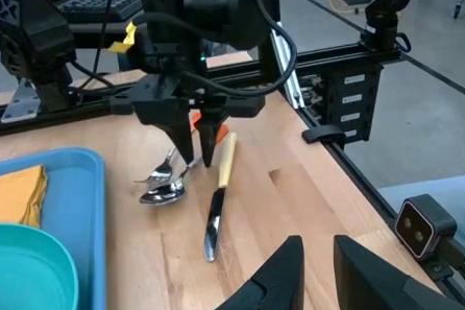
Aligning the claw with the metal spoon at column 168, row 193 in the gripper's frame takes 5.6 in to the left and 3.3 in down.
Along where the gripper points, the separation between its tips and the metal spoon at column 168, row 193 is 10.4 in.
